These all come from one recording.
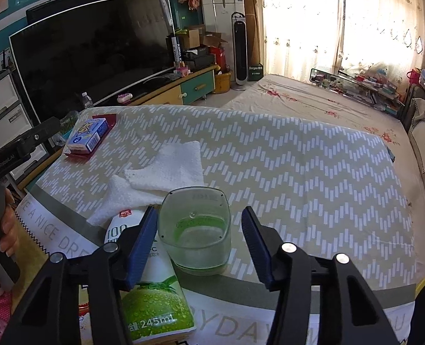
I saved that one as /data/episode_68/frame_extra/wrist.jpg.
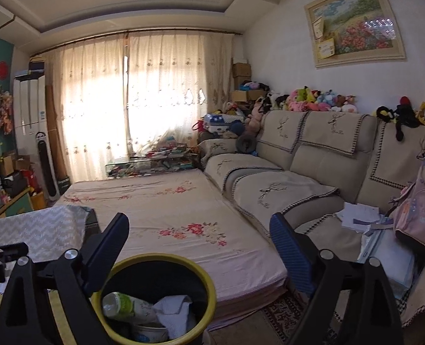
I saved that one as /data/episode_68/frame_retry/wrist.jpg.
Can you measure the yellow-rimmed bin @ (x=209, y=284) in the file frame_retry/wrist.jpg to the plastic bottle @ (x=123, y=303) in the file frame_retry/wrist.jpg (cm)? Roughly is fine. 16 cm
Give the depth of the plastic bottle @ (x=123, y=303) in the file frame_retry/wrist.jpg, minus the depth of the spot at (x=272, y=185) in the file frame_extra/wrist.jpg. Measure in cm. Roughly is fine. 4 cm
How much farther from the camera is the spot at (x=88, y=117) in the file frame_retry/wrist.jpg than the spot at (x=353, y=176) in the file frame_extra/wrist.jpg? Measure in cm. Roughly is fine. 207 cm
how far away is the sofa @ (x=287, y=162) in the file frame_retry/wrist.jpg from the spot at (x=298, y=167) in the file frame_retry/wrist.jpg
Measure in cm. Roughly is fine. 17 cm
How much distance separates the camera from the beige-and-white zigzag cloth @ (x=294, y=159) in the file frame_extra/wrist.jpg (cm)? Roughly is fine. 24 cm
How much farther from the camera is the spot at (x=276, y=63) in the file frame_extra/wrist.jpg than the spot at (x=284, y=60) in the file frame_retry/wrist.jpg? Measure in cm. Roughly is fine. 32 cm
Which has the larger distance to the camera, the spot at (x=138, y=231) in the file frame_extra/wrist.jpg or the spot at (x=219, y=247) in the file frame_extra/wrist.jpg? the spot at (x=219, y=247) in the file frame_extra/wrist.jpg
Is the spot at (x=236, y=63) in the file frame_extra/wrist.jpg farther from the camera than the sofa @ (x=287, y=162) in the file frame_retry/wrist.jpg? yes
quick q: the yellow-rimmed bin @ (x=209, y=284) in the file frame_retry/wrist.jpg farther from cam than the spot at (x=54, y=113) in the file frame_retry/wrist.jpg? no
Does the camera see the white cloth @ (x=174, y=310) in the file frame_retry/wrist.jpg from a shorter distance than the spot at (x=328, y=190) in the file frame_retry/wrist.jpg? yes
